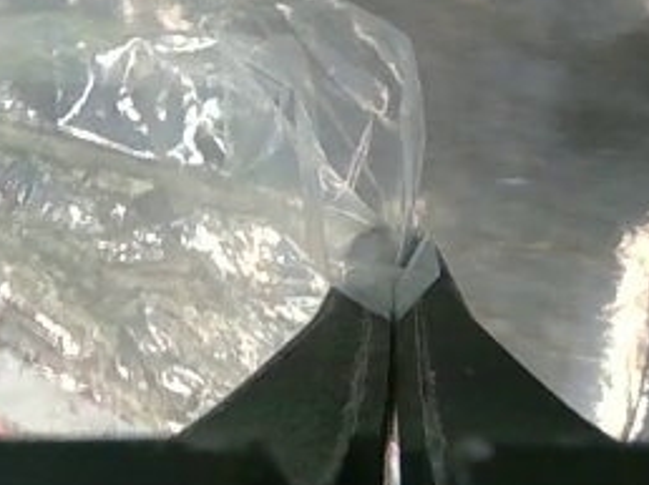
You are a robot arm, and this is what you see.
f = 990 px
(1) Measure the straight-line distance from point (x=501, y=395) to point (x=559, y=89). [cm]
Solution: approx. 6.9 centimeters
(2) Can you tell how far point (x=559, y=89) is from the camera? [cm]
Solution: approx. 14.4 centimeters
(3) Need to know if point (x=295, y=282) is further from the camera than point (x=335, y=46).
Solution: yes
(4) How far back from the lens is point (x=446, y=290)? [cm]
Solution: approx. 12.0 centimeters
(5) Report the depth value at point (x=403, y=353). [cm]
Solution: approx. 10.2 centimeters
(6) Is point (x=501, y=395) further back in the scene than point (x=547, y=322)?
Solution: no
(7) I'd like to know the distance between point (x=295, y=282) and point (x=403, y=353). [cm]
Solution: approx. 10.8 centimeters
